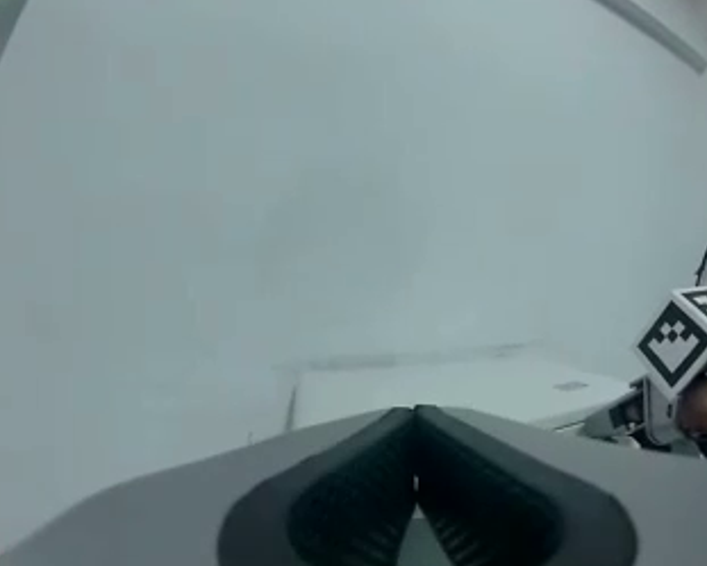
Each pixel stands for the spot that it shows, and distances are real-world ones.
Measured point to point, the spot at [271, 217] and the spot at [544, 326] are 572 mm apart.
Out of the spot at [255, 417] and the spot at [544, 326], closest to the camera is the spot at [255, 417].
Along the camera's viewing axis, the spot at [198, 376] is 518 mm out.
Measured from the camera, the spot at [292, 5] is 534 mm away.
